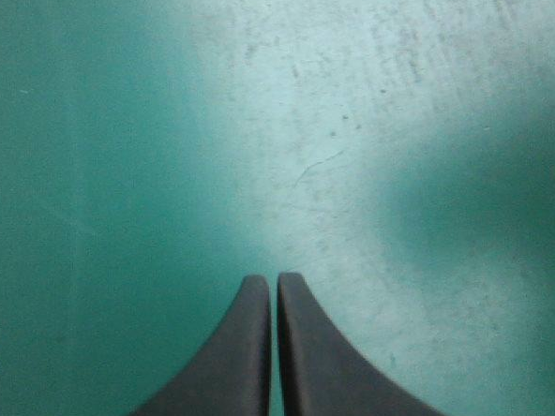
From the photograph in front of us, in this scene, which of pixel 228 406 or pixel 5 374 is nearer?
pixel 228 406

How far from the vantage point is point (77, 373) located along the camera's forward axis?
0.273 metres

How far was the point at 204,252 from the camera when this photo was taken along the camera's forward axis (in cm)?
28.7

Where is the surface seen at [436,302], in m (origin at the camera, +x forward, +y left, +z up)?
(0.285, -0.095, -0.056)

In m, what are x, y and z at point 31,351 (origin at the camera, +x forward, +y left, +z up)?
(0.274, 0.143, -0.084)

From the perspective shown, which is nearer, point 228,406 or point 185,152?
point 228,406

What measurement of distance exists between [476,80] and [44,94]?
284 millimetres

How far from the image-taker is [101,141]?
0.297 meters

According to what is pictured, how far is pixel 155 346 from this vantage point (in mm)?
277

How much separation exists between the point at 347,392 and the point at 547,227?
273 millimetres

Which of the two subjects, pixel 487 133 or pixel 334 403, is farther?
pixel 487 133

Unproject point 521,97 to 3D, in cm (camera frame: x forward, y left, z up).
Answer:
(30.4, -15.8, 7.2)

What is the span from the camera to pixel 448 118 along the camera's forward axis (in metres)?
0.302

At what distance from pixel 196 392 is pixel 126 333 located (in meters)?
0.226

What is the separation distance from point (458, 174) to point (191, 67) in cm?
18.7

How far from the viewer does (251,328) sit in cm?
9.0

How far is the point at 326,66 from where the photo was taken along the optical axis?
307 millimetres

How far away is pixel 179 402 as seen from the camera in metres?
0.067

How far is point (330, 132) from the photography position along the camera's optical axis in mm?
300

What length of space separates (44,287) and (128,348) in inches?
2.49

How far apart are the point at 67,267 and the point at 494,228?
26.3cm
